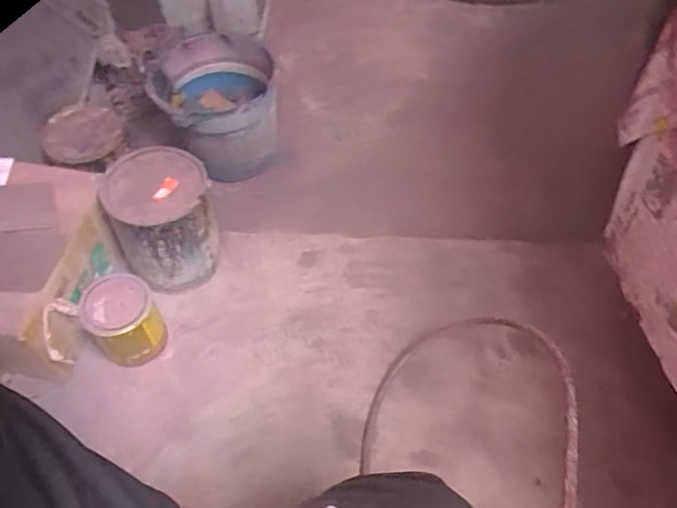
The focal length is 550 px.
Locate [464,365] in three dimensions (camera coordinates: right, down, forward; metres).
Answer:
(0.210, 0.186, 0.909)

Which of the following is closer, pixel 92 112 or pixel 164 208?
pixel 164 208

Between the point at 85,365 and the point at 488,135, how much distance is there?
1.058m

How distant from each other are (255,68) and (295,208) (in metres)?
0.297

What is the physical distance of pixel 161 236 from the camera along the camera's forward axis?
0.786m

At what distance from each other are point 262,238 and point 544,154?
752 millimetres

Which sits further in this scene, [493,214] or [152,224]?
[493,214]

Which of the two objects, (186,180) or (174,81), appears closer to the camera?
(186,180)

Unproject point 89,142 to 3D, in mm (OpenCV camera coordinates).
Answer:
(-432, -192, 949)

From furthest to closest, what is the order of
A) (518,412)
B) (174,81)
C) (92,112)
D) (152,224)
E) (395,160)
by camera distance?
(395,160) > (174,81) > (92,112) > (518,412) > (152,224)

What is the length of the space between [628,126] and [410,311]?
0.481m

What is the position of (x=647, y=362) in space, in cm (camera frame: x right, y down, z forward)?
(53.6, 18.8, 94.9)

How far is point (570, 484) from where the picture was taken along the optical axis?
57.7 cm

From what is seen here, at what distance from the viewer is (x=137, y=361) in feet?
2.717

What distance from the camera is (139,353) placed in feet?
2.674

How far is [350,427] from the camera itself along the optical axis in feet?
2.779

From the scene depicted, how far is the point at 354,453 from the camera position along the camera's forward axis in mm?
824

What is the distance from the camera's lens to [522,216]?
50.22 inches

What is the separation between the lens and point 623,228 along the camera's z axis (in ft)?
3.221

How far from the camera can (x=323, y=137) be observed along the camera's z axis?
48.26 inches

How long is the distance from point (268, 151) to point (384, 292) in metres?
0.389

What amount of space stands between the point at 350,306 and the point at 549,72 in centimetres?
83.6

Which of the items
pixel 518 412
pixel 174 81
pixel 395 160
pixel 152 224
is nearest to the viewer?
pixel 152 224
